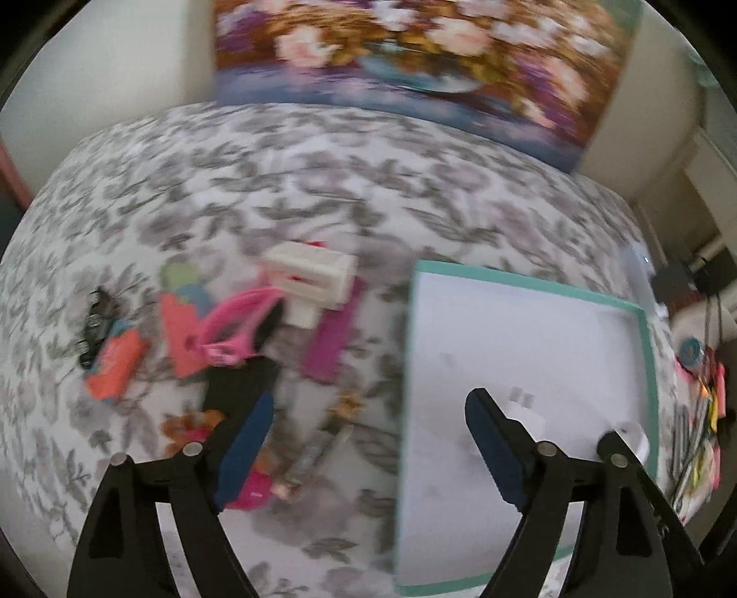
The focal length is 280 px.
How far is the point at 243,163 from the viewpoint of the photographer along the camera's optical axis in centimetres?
26.1

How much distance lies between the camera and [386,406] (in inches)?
7.29

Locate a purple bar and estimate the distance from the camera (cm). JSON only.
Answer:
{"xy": [332, 341], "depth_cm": 19.0}

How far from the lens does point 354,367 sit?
193mm

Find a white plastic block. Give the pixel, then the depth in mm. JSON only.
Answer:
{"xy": [313, 276], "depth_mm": 164}

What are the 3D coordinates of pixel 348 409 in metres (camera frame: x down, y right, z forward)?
(0.057, -0.012, 0.165)

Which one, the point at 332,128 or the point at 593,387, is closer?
the point at 593,387

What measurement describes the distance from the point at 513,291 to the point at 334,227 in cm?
16.2

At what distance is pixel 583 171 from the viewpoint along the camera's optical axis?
1.140 ft

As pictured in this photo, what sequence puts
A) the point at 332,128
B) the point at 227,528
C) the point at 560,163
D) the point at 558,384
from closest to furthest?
the point at 227,528
the point at 558,384
the point at 332,128
the point at 560,163

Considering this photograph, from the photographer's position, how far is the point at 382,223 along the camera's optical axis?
0.241 m

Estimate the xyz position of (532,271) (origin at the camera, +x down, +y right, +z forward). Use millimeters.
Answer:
(-44, 162, 242)

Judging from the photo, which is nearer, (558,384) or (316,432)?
(316,432)

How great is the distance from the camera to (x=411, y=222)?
24.4cm

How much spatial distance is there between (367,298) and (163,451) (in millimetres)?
200

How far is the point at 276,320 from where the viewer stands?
16.9 centimetres

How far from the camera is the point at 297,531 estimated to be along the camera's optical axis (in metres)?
0.145

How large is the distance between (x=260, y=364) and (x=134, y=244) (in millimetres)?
211

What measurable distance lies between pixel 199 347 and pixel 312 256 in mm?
89
